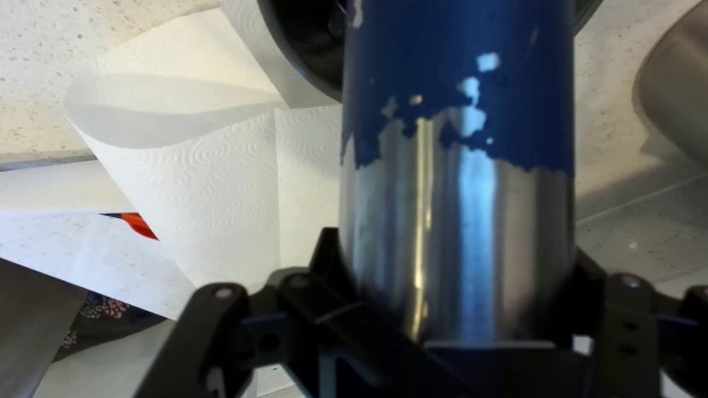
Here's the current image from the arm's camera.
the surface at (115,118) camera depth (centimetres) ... 29.3
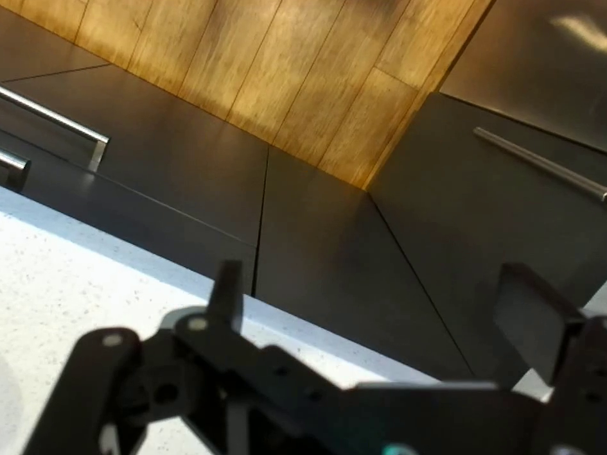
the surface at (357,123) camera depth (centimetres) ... 126.0
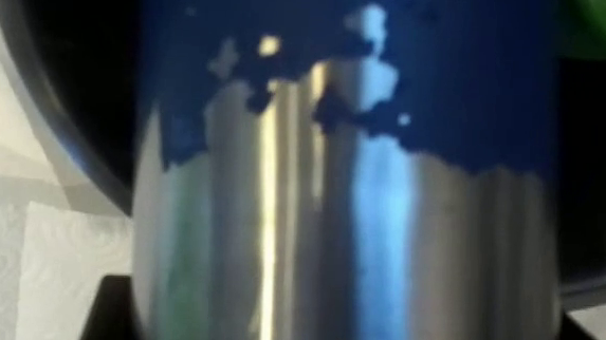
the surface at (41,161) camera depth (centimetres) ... 25.0
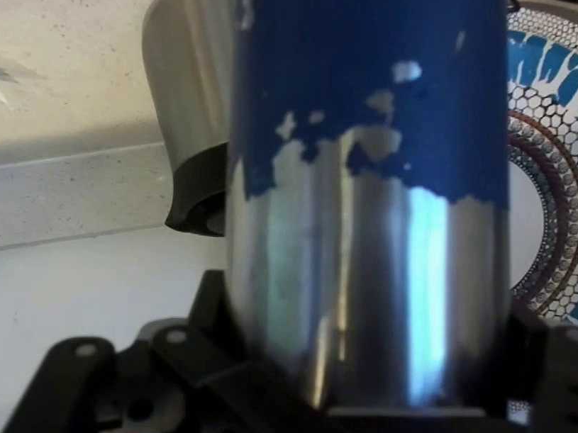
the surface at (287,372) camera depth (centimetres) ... 11.2
